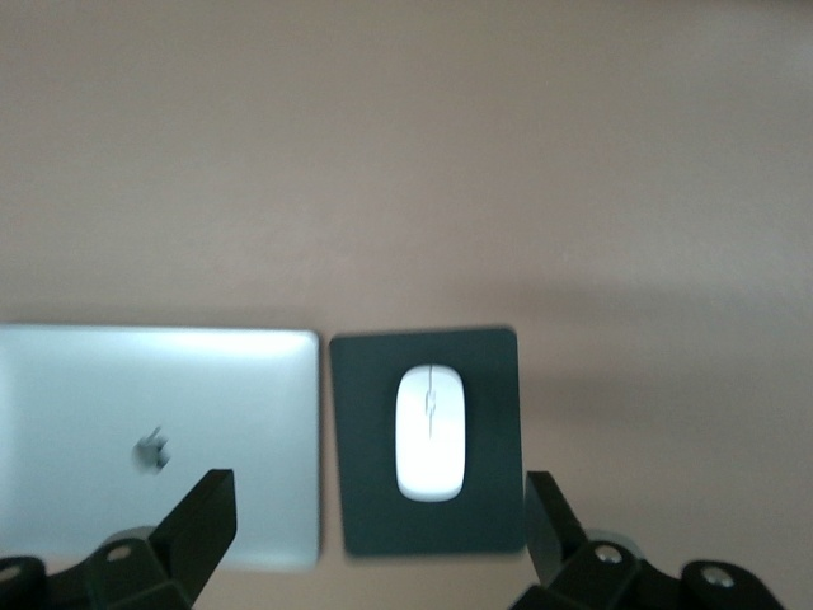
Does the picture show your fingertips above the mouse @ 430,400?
no
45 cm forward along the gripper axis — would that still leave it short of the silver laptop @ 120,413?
no
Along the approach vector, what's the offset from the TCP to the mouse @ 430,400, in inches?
10.0 in
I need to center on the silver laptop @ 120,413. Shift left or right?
left
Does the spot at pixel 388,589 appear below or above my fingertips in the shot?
below
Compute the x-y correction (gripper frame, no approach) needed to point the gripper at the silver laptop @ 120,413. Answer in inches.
left by 9.8 in, down by 2.1 in
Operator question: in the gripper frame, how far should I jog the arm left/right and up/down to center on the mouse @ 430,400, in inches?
right by 1.0 in, down by 1.5 in
